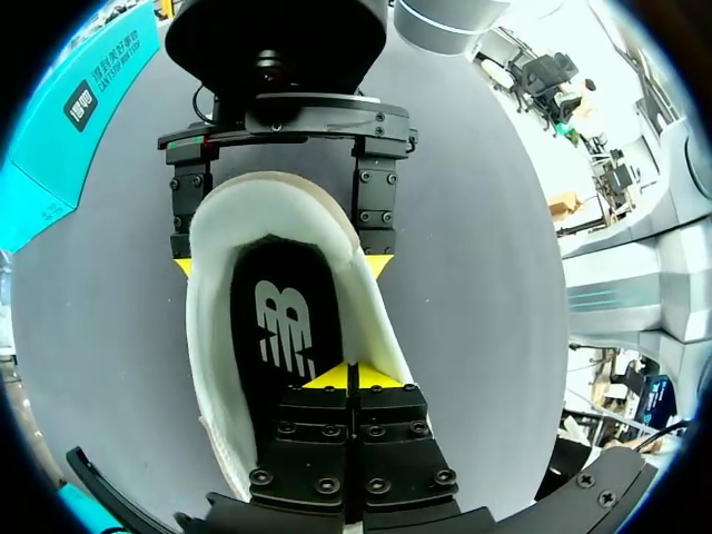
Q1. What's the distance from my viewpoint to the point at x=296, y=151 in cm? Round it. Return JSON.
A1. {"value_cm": 18}

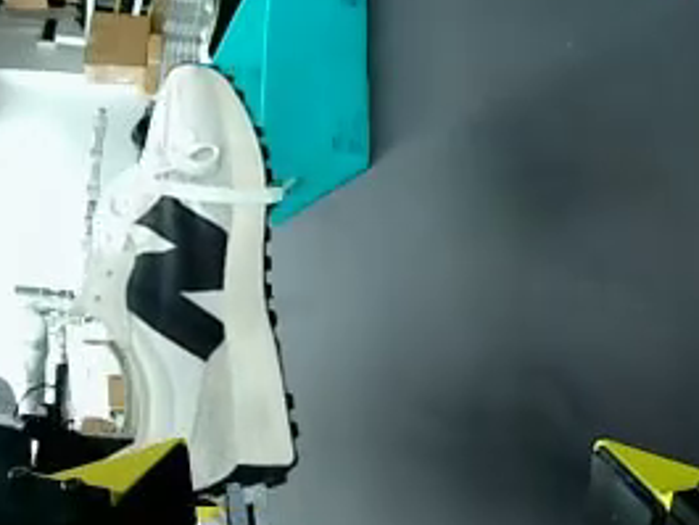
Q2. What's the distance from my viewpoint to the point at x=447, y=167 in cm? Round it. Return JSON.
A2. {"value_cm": 52}

